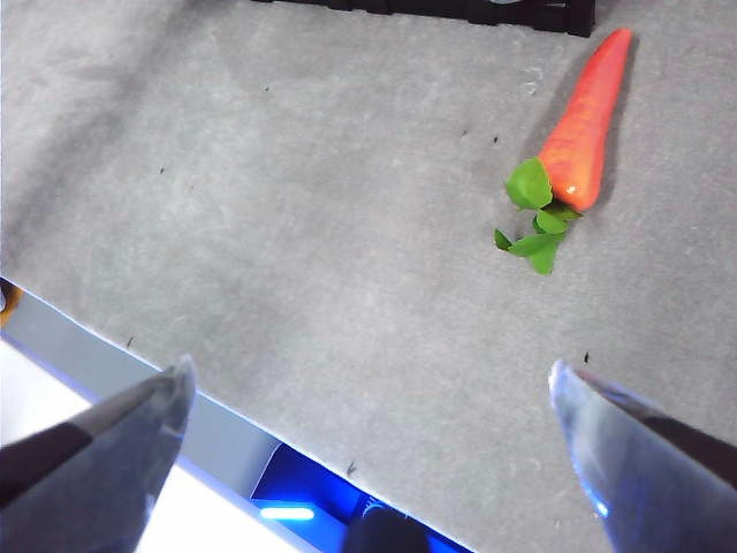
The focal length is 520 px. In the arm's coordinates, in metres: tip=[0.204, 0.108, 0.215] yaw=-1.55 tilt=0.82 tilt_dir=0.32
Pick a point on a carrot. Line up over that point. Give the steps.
Carrot: at (571, 154)
Where the gripper would land: (475, 445)
Gap right in the picture ≈ 0.074 m
Gap up in the picture ≈ 0.163 m
Picture right, in the arm's axes = (cos(yaw), sin(yaw)) = (cos(-1.55), sin(-1.55)) = (0.021, -1.000)
Picture up, in the arm's axes = (-sin(yaw), cos(yaw)) = (1.000, 0.021)
Move = gap right × picture right + gap up × picture up = 0.074 × (0.021, -1.000) + 0.163 × (1.000, 0.021) = (0.165, -0.071) m
Target = tip + move = (0.204, 0.108) + (0.165, -0.071) = (0.369, 0.037) m
Length of the move = √(0.165² + (-0.071)²) = 0.180 m
Lined up already (within 0.02 m)? 0.180 ≥ 0.02, so no
